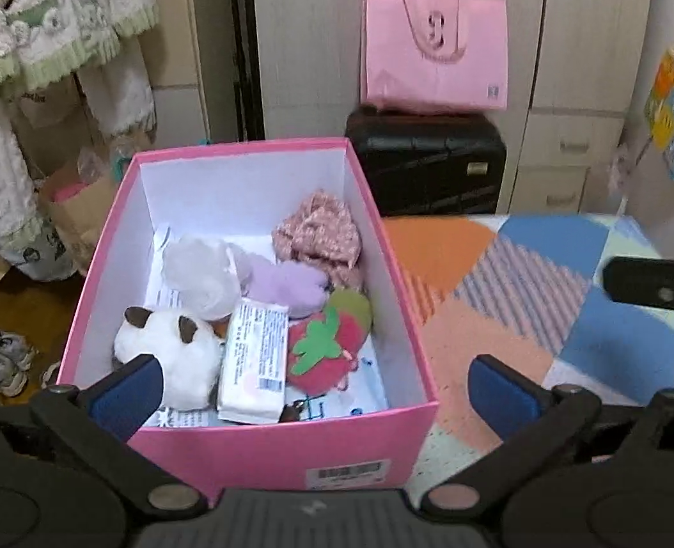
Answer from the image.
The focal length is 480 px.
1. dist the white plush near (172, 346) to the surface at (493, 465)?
Just about 265 mm.
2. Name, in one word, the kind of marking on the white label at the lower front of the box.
Barcode
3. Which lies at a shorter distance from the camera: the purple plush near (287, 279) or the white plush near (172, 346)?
Should be the white plush.
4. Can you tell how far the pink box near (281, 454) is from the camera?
Approximately 233 mm.
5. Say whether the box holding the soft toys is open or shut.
The box is open at the top.
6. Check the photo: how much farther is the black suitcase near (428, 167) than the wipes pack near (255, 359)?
About 658 mm further away.
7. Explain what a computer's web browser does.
A web browser fetches web pages and displays them so that people can read and use them.
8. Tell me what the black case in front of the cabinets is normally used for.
It is normally used for carrying clothes and belongings when travelling.
